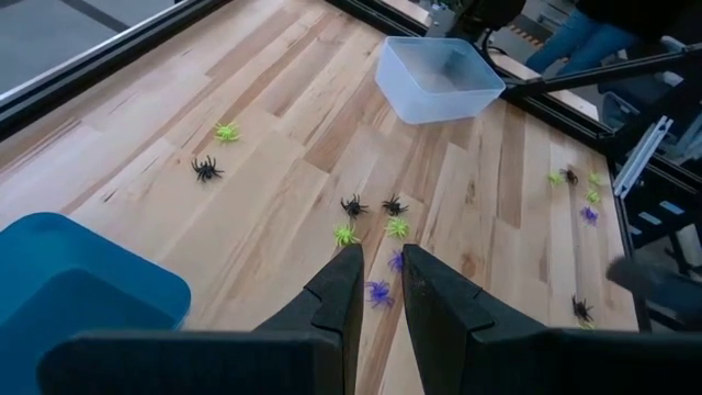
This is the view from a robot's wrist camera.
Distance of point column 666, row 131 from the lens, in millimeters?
615
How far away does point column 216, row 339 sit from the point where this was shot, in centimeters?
3.5
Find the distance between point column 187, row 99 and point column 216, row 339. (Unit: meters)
0.452
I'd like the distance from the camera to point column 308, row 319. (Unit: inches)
2.4
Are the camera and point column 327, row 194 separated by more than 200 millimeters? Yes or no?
Yes.
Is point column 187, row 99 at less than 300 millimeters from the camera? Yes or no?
No.
